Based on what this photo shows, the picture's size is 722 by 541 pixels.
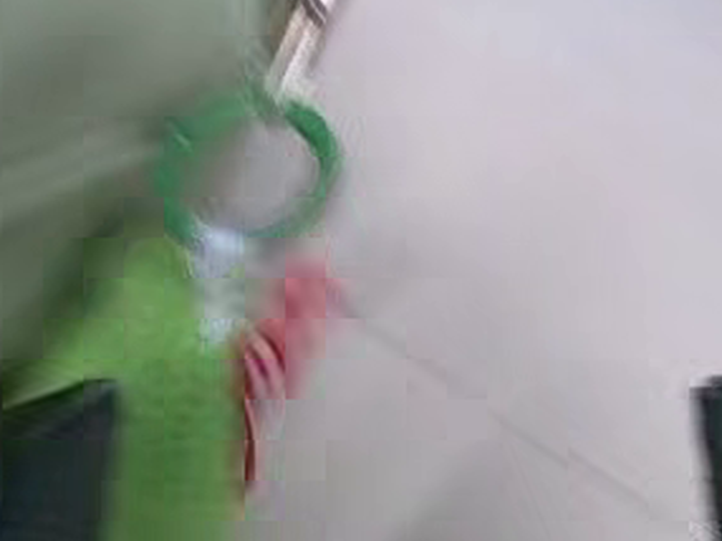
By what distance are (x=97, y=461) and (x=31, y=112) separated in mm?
32

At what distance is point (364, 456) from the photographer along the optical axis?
0.20 m

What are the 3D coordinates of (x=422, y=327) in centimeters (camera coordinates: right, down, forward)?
(1.4, 1.3, 23.5)

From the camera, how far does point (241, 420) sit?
116 millimetres

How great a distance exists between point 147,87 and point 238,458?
4.4 centimetres

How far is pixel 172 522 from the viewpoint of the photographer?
108mm

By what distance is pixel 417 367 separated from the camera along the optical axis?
0.736 ft

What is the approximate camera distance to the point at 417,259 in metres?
0.25

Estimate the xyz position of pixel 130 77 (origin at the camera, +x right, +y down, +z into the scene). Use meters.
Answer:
(-0.022, -0.018, 0.095)

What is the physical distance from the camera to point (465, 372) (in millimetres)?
228

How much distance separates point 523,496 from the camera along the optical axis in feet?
0.67

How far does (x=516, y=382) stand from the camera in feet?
0.76

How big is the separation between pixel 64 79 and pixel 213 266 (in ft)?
0.12

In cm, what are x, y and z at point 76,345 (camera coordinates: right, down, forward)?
(-3.0, 0.8, 10.5)

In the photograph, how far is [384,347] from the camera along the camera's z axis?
226 millimetres
